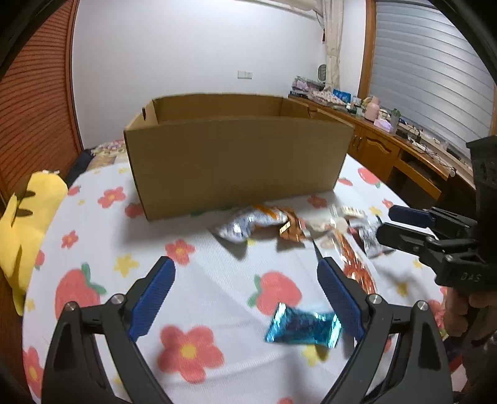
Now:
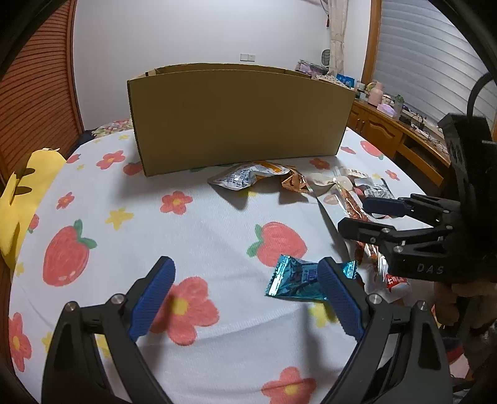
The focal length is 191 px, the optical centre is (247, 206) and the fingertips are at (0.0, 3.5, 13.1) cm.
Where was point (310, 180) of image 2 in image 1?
[307, 224]
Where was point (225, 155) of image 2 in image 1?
[223, 196]
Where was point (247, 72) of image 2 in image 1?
[244, 121]
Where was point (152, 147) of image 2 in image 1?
[152, 194]
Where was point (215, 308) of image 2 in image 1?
[220, 352]
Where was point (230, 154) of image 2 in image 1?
[228, 196]
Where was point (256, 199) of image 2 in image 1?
[255, 247]
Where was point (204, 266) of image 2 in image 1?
[208, 315]
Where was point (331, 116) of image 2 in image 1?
[328, 155]
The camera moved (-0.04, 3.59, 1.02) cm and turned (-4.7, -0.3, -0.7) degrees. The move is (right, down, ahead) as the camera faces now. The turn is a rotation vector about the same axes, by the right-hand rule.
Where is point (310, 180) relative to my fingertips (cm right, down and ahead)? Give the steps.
Match in image 1: (307, 224)
Lens distortion: too large to triangulate
Depth by eye ≈ 21.8 cm
Right of the camera ≈ 7.5 cm
Down from the camera ≈ -3.1 cm
From the fingertips = (right, down, depth) - fingertips = (7.5, -3.1, 21.8) - (0.0, 3.5, 13.1) = (7.5, -6.6, 8.7) cm
Would the fingertips close on that exact spot? no
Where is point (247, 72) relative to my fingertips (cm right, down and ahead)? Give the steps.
Match in image 1: (244, 121)
Lens distortion: too large to triangulate
Depth by eye ≈ 16.3 cm
Right of the camera ≈ 0.0 cm
Down from the camera ≈ -13.9 cm
From the fingertips = (right, down, depth) - fingertips = (0.0, -13.9, 16.3) - (0.0, 3.5, 13.1) = (0.0, -17.4, 3.2) cm
Would the fingertips close on that exact spot? no
